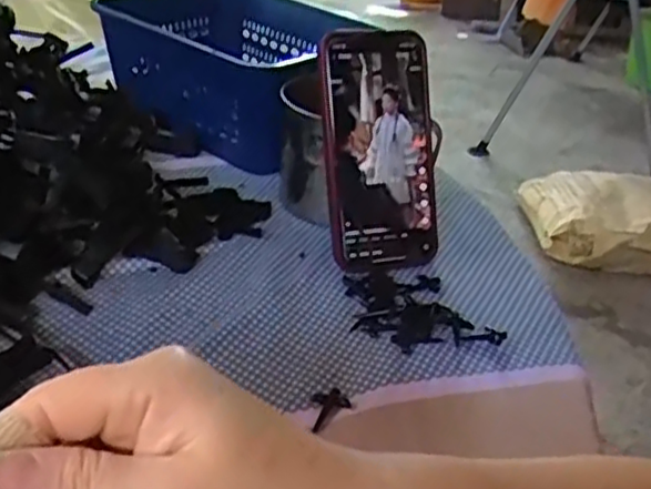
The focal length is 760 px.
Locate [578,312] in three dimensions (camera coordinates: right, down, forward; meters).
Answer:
(0.670, 0.179, 1.991)

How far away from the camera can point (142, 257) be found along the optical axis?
51.3 cm

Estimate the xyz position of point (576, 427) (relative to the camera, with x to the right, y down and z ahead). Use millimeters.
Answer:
(139, 101, 416)

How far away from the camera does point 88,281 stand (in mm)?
482

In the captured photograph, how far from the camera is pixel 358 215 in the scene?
52.4cm

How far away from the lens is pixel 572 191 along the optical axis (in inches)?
87.32

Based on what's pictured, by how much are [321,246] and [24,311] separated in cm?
19.9

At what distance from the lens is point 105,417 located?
0.22 metres

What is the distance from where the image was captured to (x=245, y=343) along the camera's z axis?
1.499 feet

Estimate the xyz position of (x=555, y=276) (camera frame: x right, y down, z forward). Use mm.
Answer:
(657, 92, 2154)

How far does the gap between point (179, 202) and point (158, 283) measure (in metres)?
0.09

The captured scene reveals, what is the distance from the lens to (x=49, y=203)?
464mm

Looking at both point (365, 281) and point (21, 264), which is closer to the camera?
point (21, 264)

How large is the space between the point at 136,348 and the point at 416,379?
6.50 inches

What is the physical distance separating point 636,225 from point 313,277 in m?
1.69

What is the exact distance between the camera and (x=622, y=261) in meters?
2.01

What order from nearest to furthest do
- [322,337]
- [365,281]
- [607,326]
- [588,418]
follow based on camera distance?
[588,418] < [322,337] < [365,281] < [607,326]

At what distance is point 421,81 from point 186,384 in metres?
0.36

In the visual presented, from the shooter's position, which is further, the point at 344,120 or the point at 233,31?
the point at 233,31

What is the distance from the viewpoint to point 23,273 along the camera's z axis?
0.43 meters

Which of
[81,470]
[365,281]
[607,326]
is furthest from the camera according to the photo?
[607,326]

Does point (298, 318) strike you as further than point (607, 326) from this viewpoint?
No

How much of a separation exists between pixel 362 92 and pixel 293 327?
0.555 ft
